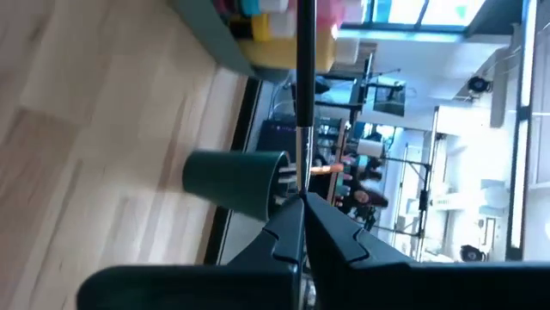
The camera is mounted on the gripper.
The thin paintbrush at pixel [302, 78] lies at roughly 0.1 meters from the camera.
Judging by eye, the point at [517, 242] is 2.4 meters from the camera.
The point at [94, 185] has a depth from the camera of 0.2 meters.
The actual distance between the thin paintbrush at pixel [302, 78] and the point at [465, 172] is close to 4.3 meters.
